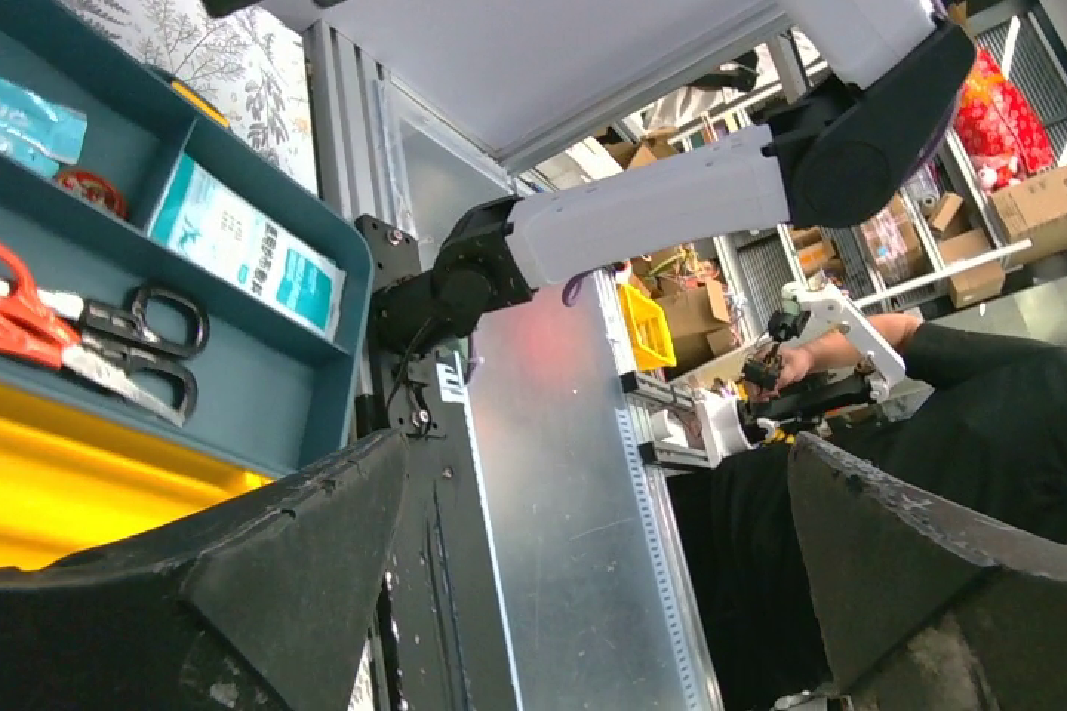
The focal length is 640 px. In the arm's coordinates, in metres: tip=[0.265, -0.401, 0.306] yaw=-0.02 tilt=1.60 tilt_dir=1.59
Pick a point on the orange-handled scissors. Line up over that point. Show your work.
Orange-handled scissors: at (22, 332)
Where the gripper would land: (2, 663)
Error right in the picture ~ -0.081 m, ignoring height (the point only appears right of the landing spot because of the viewpoint)
Error up in the picture ~ 0.063 m
Picture right, in the arm's axes = (cos(yaw), sin(yaw)) = (cos(-0.02), sin(-0.02)) = (1.000, -0.020)
Picture up, in the arm's axes = (-sin(yaw), cos(yaw)) = (0.020, 1.000)
Move = error right * picture right + error up * picture up = -0.081 * (1.000, -0.020) + 0.063 * (0.020, 1.000) = (-0.080, 0.065) m
Goal = tip + move = (0.265, -0.401) + (-0.080, 0.065) = (0.185, -0.336) m
Length of the move = sqrt((-0.080)**2 + 0.065**2) = 0.103 m
Lined up to begin with (within 0.02 m)? 0.103 >= 0.02, so no
